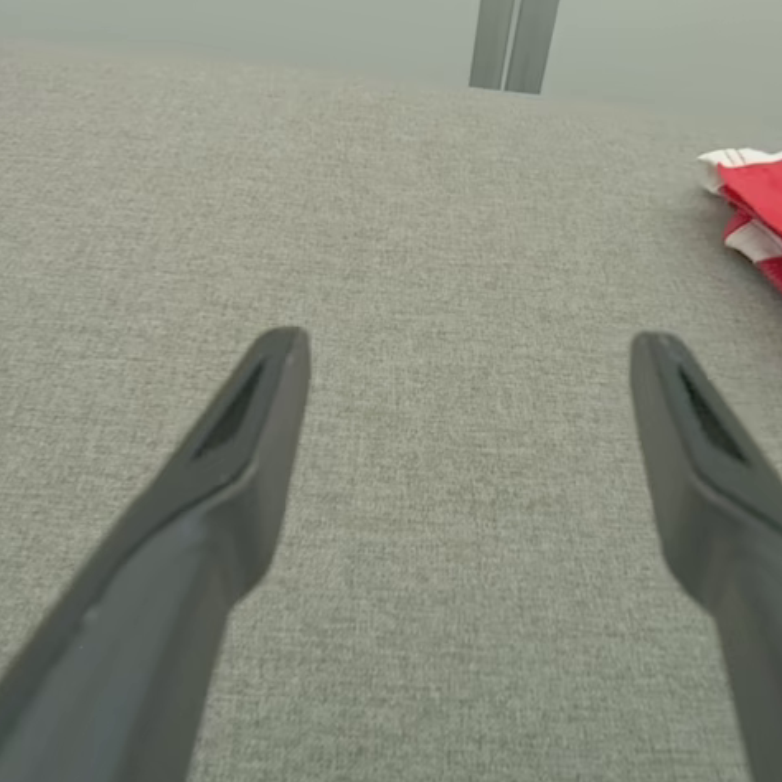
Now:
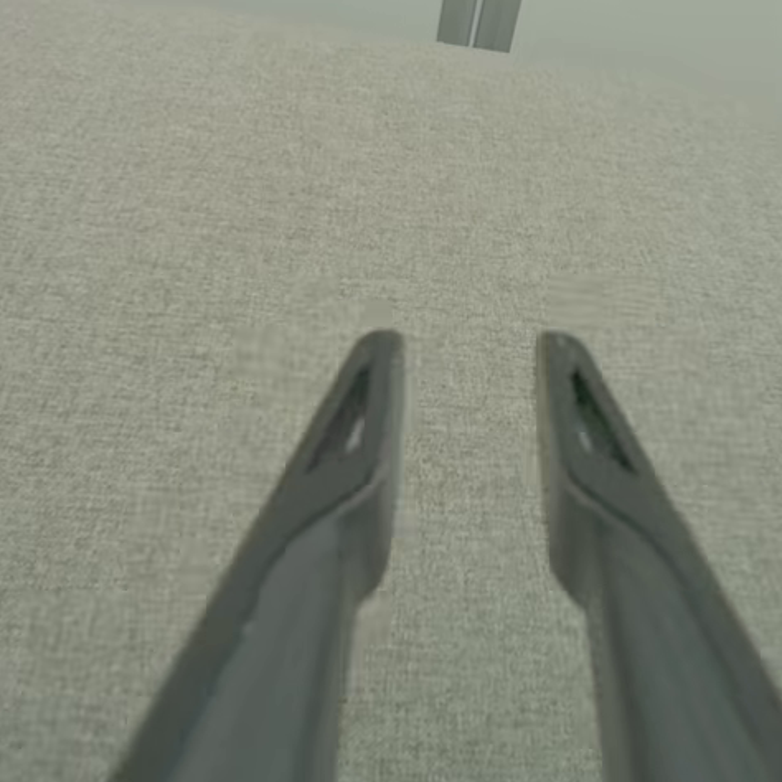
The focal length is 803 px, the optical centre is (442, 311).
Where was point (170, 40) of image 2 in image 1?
[225, 97]
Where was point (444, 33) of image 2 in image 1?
[477, 80]
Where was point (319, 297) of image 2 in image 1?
[374, 333]
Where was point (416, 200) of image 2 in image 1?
[460, 239]
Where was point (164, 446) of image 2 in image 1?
hidden
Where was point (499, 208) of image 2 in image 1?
[537, 245]
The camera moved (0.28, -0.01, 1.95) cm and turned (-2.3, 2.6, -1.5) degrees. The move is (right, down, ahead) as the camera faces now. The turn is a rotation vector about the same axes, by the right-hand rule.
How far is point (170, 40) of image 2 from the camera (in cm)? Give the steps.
Same point in image 1: (225, 97)
Lens distortion: small
With the camera's turn undone = (225, 97) rotated by (2.3, -2.6, 1.5) degrees = (189, 53)
Disparity in x = 189 - 170 = 19 px
Pixels from centre = 189 - 442 = -253 px
Depth = (focal length * move right - pixels from centre * move ahead) / disparity = (803 * 0.28 - (-253) * 1.95) / 19 = (224.84 - (-493.35)) / 19 = 718.19 / 19 = 37.8 cm
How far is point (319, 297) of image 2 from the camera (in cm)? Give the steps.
Same point in image 1: (374, 333)
Lens distortion: small
With the camera's turn undone = (374, 333) rotated by (2.3, -2.6, 1.5) degrees = (337, 299)
Disparity in x = 337 - 319 = 18 px
Pixels from centre = 337 - 442 = -105 px
Depth = (focal length * move right - pixels from centre * move ahead) / disparity = (803 * 0.28 - (-105) * 1.95) / 18 = (224.84 - (-204.75)) / 18 = 429.59 / 18 = 23.9 cm
